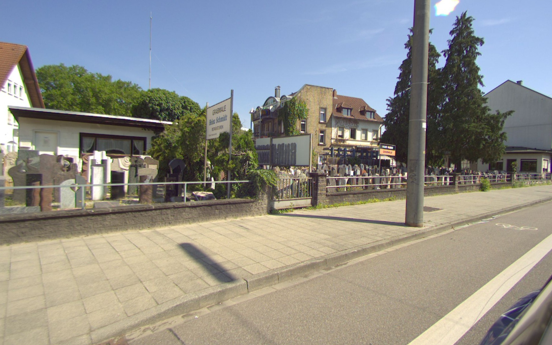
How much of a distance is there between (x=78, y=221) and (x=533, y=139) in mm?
52379

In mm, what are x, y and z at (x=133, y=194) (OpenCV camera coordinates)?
(-4285, 633, 8924)

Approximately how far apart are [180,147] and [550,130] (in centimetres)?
4943

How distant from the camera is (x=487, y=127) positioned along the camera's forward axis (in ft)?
87.1

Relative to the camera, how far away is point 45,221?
473 centimetres

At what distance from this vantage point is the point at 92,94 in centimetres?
7047

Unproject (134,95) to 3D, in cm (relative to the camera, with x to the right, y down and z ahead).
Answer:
(-751, -395, 1568)

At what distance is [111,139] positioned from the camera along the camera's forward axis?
15178 millimetres

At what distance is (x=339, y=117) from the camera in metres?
44.3

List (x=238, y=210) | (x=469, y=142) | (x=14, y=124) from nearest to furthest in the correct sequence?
(x=238, y=210) < (x=14, y=124) < (x=469, y=142)

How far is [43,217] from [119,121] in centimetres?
1122

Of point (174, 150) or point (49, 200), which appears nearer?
point (49, 200)

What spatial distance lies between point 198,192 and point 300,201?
3.21 m

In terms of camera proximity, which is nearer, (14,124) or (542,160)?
(14,124)

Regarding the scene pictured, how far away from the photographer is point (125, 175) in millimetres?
8747

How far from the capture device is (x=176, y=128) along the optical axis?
9604mm

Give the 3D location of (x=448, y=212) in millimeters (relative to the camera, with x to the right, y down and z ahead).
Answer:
(5350, 1186, 9433)

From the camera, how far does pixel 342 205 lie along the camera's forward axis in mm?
9599

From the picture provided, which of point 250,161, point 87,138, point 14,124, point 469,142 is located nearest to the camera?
point 250,161

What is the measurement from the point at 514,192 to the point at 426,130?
13.3 m

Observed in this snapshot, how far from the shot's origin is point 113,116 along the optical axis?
14390mm

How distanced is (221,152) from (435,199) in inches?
367

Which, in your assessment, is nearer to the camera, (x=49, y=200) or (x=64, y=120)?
(x=49, y=200)
